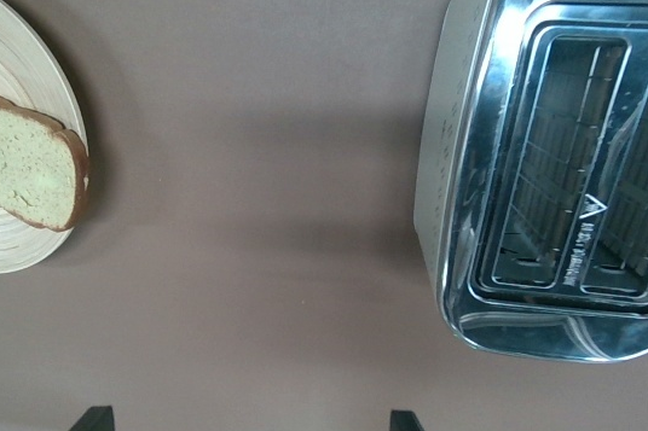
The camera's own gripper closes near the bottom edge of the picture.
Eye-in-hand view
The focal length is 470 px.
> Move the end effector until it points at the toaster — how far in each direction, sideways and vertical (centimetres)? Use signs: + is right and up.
[+17.9, +7.0]
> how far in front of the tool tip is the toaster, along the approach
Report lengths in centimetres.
14.6
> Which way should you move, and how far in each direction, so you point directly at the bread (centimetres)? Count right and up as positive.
[-23.6, +11.3]
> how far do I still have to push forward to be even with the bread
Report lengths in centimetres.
30.6
